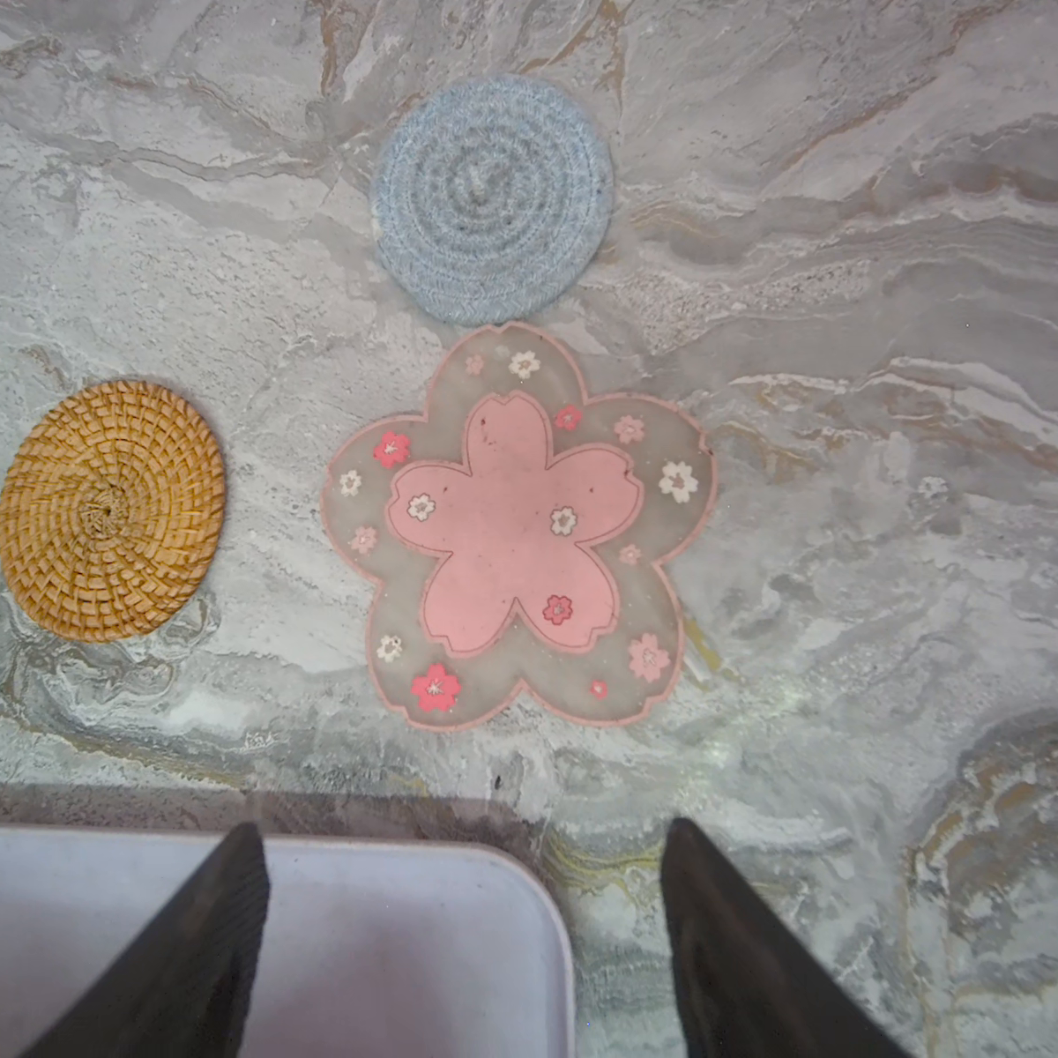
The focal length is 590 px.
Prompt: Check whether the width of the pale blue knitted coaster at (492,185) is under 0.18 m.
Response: yep

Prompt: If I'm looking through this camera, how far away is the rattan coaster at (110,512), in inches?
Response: roughly 10.2 in

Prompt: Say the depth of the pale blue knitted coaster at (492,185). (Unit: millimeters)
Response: roughly 260 mm

